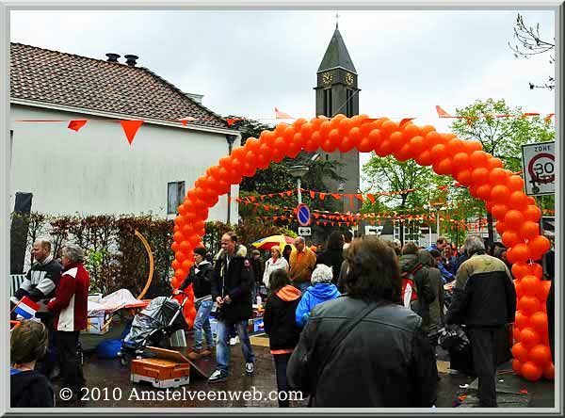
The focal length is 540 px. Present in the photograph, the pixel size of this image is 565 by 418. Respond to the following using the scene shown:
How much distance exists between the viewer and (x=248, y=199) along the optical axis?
32656 mm

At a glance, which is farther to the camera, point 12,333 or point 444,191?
point 444,191

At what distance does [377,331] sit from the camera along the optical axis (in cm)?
269

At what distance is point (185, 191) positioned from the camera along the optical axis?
67.3 feet

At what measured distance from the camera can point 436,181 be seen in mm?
42844

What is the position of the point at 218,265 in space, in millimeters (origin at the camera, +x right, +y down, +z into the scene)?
(-961, 862, 8188)

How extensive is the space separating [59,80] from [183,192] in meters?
5.95

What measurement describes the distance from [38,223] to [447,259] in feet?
37.4

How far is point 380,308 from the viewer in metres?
2.74

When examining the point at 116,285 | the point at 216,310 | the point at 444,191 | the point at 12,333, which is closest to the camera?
the point at 12,333

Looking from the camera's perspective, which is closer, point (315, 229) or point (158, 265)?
point (158, 265)

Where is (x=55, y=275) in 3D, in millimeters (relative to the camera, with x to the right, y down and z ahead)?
(-2883, 842, 6863)

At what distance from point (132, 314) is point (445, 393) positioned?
19.4ft

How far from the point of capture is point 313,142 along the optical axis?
10.0 metres

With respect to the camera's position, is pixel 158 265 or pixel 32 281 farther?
pixel 158 265

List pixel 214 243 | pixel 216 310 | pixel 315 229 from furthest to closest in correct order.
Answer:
1. pixel 315 229
2. pixel 214 243
3. pixel 216 310

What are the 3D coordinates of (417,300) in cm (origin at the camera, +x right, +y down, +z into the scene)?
(187, 127, 748)

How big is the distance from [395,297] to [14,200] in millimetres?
13908

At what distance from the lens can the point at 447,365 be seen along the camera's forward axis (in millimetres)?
8508

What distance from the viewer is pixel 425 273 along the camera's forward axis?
24.6 ft

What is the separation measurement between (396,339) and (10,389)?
238cm

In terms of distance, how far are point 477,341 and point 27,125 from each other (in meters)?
14.9

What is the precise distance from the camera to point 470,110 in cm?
3328
